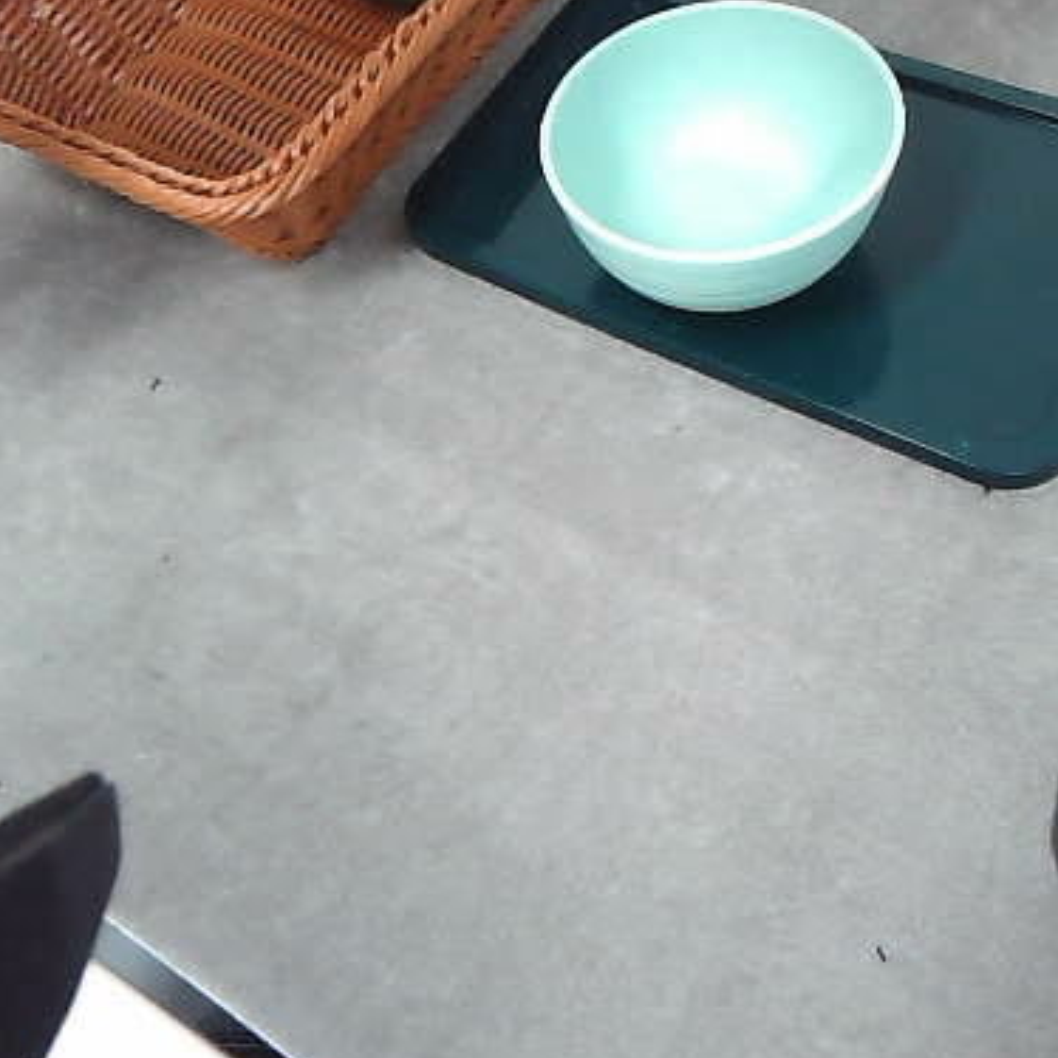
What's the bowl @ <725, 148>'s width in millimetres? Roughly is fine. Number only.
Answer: 122
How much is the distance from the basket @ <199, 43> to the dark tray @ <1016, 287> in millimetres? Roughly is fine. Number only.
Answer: 359
